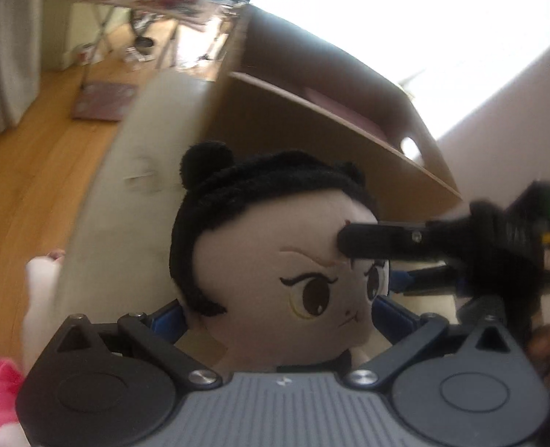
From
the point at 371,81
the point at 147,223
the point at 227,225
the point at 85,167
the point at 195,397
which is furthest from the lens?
the point at 85,167

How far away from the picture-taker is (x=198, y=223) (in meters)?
0.126

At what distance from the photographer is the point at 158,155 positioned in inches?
10.57

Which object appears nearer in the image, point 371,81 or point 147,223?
point 147,223

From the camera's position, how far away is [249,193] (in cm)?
12.8

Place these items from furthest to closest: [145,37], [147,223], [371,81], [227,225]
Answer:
1. [145,37]
2. [371,81]
3. [147,223]
4. [227,225]

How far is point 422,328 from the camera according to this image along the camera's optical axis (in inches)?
3.15

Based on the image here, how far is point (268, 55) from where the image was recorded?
1.451 ft

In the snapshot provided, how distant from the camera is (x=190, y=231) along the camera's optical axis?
0.127 metres

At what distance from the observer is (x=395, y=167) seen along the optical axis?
12.33 inches

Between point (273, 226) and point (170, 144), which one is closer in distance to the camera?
point (273, 226)

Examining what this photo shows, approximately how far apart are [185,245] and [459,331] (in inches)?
4.87

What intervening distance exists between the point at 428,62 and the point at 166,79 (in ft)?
5.974

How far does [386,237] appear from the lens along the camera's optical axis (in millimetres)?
128

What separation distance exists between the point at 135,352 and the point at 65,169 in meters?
0.973

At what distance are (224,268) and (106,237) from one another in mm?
145

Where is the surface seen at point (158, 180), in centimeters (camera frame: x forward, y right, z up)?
(25.5, -11.6, 4.4)

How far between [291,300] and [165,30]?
1930 mm

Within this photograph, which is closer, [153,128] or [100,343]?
[100,343]

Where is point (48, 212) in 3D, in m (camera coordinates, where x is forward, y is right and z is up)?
(0.650, -0.712, 0.044)

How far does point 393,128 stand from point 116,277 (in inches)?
22.48

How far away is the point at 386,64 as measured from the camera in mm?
1566

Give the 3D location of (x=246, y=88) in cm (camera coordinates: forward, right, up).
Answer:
(21.8, -2.5, 11.7)
